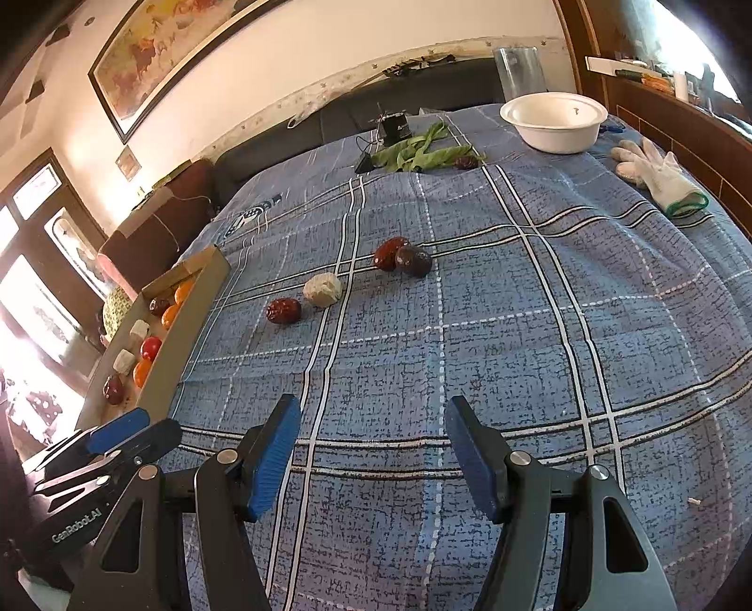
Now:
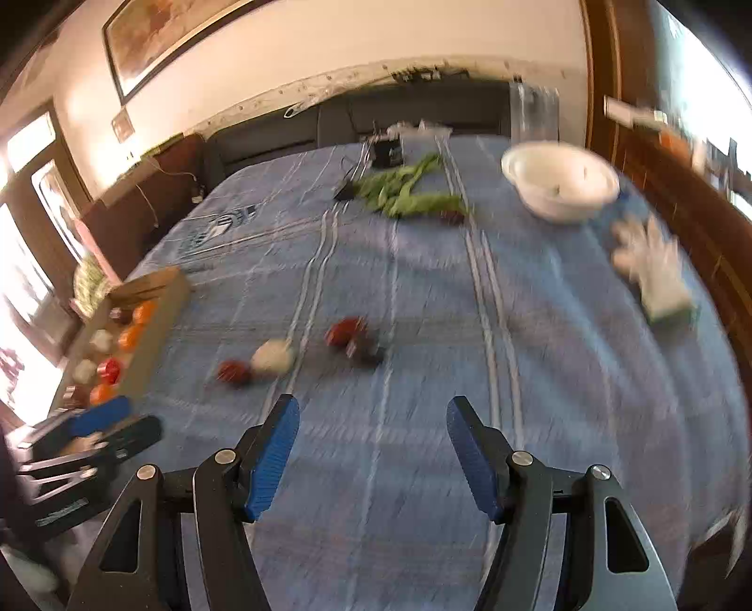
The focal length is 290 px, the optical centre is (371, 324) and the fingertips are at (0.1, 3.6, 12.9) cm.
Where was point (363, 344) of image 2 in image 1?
[410, 255]
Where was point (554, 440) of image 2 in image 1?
[609, 305]
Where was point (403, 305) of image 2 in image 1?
[440, 226]
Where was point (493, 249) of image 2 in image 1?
[509, 174]
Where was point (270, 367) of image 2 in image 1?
[321, 294]
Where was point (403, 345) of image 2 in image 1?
[448, 254]
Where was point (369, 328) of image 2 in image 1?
[413, 245]
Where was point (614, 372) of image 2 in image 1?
[645, 248]
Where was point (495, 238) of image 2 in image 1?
[508, 168]
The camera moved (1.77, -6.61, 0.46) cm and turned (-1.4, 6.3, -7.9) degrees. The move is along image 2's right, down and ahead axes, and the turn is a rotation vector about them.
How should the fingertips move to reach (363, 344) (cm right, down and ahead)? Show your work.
Same point in image 1: (410, 255)
Lens distortion: small
Without the rotation = (410, 255) rotated by (1.4, -6.3, 7.9) degrees = (388, 252)
Parallax in y = 252 − 344 = -92 px
Pixels from centre = 252 − 324 = -72 px
Depth = (focal length × move down − pixels from centre × move ahead) / parallax = (290 × (-6.61) − (-72) × 0.46) / (-92) = (-1916.9 − (-33.12)) / (-92) = -1883.78 / (-92) = 20.5 cm
Right of the camera = (x − centre x) × depth / focal length = (363 − 371) × 20.5 / 290 = -0.6 cm
Down from the camera = (y − centre y) × depth / focal length = (344 − 324) × 20.5 / 290 = 1.4 cm
Offset = (right, down, depth) − fingertips = (-0.6, 1.4, 20.5) − (0.1, 3.6, 12.9) = (-0.7, -2.2, 7.6) cm
If I closed now, would that point be between the fingertips? no
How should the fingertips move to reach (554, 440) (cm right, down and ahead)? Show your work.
Same point in image 1: (609, 305)
Lens distortion: too large to triangulate
Depth ≈ 14.0 cm
Right of the camera ≈ 11.1 cm
Down from the camera ≈ 7.1 cm
Offset = (right, down, depth) − fingertips = (11.1, 7.1, 14.0) − (0.1, 3.6, 12.9) = (11.0, 3.5, 1.1) cm
If I closed now, would that point be between the fingertips? no
